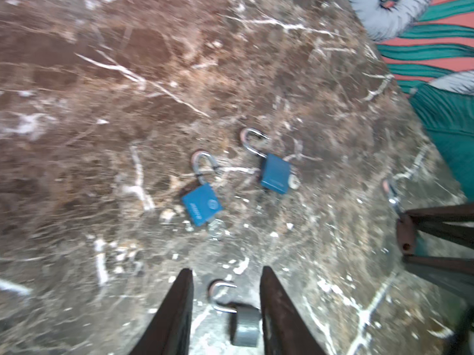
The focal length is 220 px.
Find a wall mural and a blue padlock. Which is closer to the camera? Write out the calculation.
Wall mural: at (453, 20), depth ≈ 48.5 cm
Blue padlock: at (200, 201), depth ≈ 24.6 cm
Compare the depths: 24.6 < 48.5
Closer: blue padlock
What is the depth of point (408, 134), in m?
0.481
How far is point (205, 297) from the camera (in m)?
0.231
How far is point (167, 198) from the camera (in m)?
0.248
